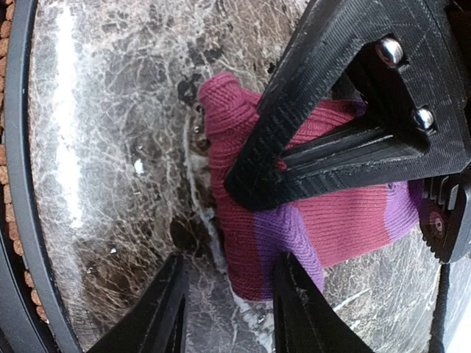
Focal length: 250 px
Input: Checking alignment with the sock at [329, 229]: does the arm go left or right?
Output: Right.
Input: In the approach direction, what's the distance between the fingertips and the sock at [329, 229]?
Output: 27 mm.
